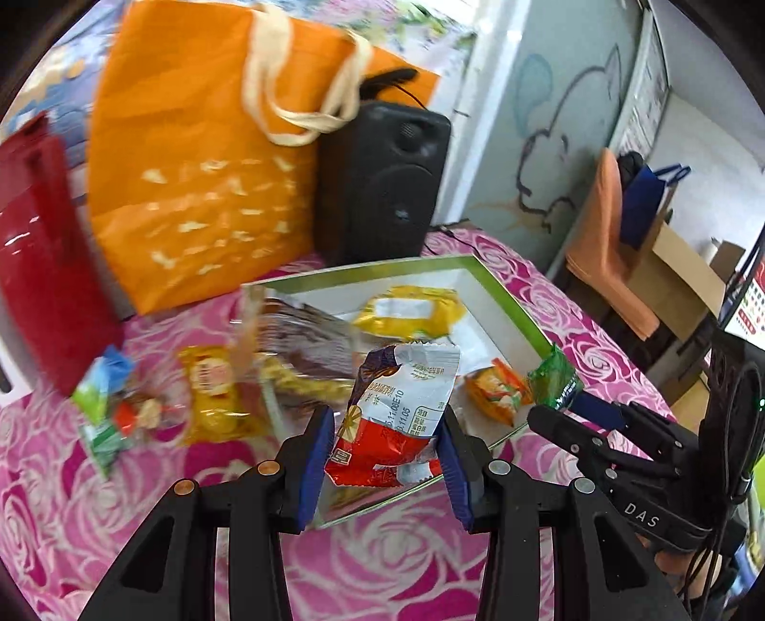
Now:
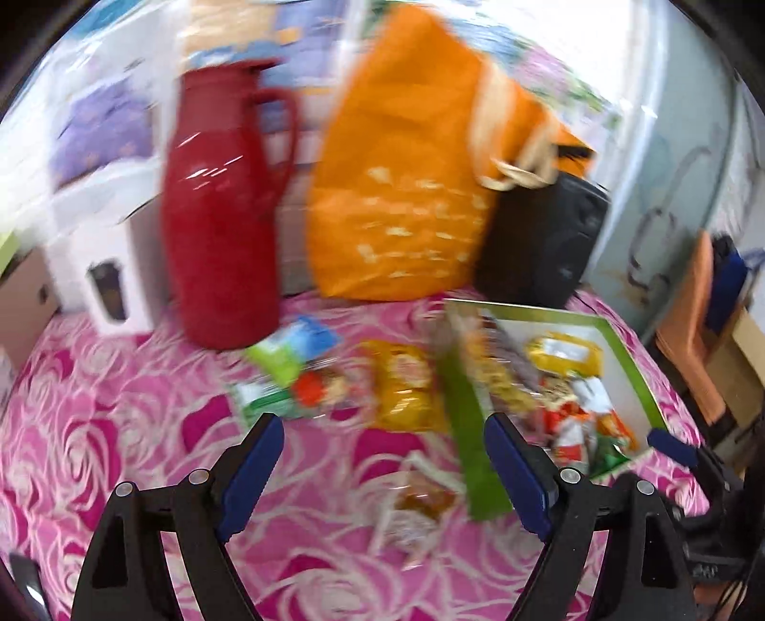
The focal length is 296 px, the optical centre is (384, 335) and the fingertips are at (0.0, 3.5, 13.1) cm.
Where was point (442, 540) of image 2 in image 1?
[283, 553]
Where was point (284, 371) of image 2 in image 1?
[96, 410]
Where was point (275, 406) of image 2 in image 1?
[109, 441]
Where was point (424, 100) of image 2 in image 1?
[179, 83]
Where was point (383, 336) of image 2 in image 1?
[204, 339]
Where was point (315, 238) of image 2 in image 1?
[112, 261]
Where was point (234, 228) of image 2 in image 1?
[47, 281]
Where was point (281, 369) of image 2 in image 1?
[94, 408]
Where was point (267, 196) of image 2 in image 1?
[58, 242]
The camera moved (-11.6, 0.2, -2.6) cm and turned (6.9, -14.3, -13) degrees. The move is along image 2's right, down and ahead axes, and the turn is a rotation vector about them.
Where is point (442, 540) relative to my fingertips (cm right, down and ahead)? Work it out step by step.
Same point in image 1: (283, 553)
Lens distortion: too large to triangulate
Depth ≈ 19.0 cm
Right of the camera ≈ 4.7 cm
Down from the camera ≈ 16.3 cm
From the fingertips = (right, down, depth) - fingertips = (4.7, 16.3, 19.0) - (0.0, 3.5, 13.1) = (4.7, 12.8, 5.9) cm
Between the fingers? no
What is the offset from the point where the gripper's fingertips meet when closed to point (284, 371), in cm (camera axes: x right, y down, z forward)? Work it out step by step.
Same point in image 1: (96, 410)
Lens distortion: too large to triangulate
Depth ≈ 20.8 cm
Right of the camera ≈ -7.3 cm
Down from the camera ≈ 2.6 cm
From the fingertips = (right, down, depth) - fingertips = (-7.3, 2.6, 20.8) - (0.0, 3.5, 13.1) = (-7.3, -0.9, 7.7) cm
Between the fingers? no
